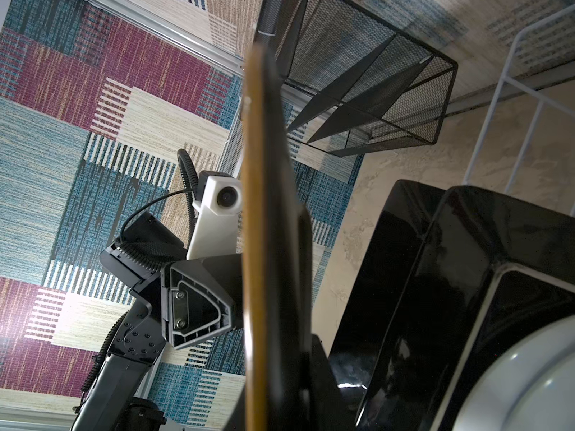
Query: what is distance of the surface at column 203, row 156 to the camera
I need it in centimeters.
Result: 69.6 centimeters.
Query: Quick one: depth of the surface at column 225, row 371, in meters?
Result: 0.787 meters.
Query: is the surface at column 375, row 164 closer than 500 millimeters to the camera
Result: No.
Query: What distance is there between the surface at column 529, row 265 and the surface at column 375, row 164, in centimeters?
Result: 55.5 centimeters.
